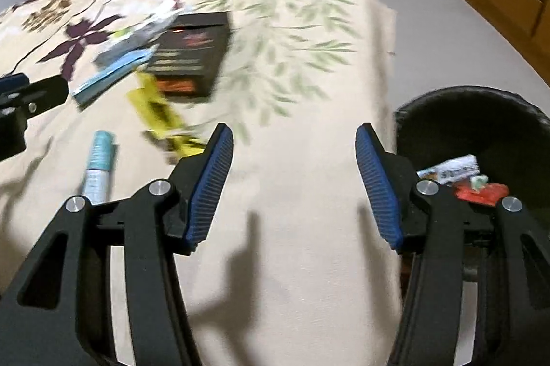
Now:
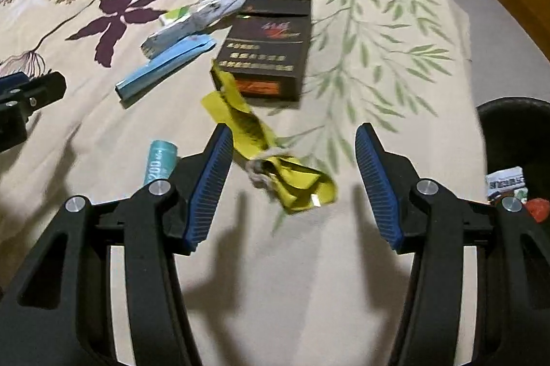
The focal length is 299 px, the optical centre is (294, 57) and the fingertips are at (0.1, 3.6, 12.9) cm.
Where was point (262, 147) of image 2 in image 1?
[171, 130]
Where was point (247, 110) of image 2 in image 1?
[163, 102]
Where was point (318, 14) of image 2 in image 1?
[238, 24]
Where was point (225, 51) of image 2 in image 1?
[153, 59]
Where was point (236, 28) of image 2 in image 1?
[164, 40]
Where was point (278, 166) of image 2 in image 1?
[180, 143]
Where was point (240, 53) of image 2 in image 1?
[164, 59]
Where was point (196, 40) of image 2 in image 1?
[137, 53]
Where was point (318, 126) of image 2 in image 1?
[223, 114]
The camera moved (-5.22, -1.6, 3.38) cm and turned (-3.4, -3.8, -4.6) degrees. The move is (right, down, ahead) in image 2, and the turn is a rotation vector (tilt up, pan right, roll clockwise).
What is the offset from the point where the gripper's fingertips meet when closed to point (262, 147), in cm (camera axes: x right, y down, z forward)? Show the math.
In image 1: (171, 130)
Lens distortion: too large to triangulate
Depth ≈ 14.5 cm
Right of the camera ≈ -1.6 cm
Down from the camera ≈ 4.6 cm
From the fingertips = (right, down, depth) - fingertips = (-1.6, 4.6, 14.5) - (0.1, 3.6, 12.9) = (-1.7, 1.0, 1.6) cm
Between the fingers? maybe
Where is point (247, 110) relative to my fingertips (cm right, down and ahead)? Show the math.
In image 1: (163, 102)
Lens distortion: too large to triangulate
Depth ≈ 14.8 cm
Right of the camera = (x - centre x) * depth / focal length = (247 - 294) * 14.8 / 299 = -2.3 cm
Down from the camera = (y - centre y) * depth / focal length = (110 - 57) * 14.8 / 299 = 2.6 cm
From the fingertips = (right, down, depth) - fingertips = (-2.3, 2.6, 14.8) - (0.1, 3.6, 12.9) = (-2.4, -1.0, 1.9) cm
Between the fingers? no
